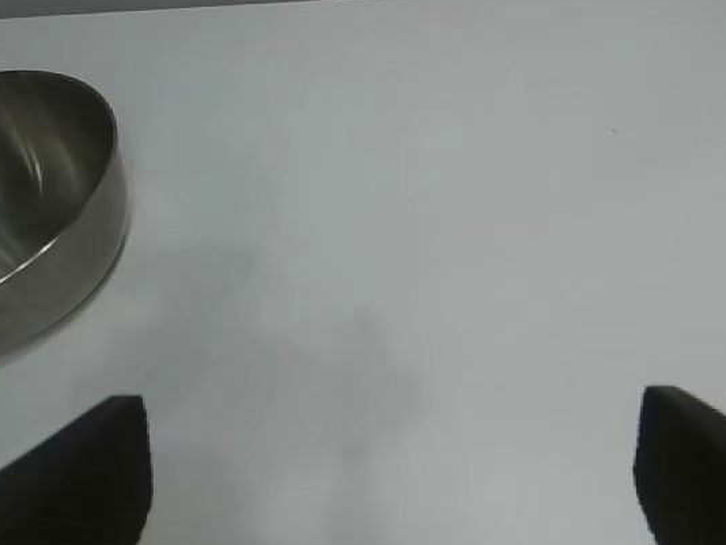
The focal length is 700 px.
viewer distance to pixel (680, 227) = 17.2 in
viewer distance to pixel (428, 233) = 18.0 in
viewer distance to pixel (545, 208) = 18.1 in
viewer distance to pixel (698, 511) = 4.0 in
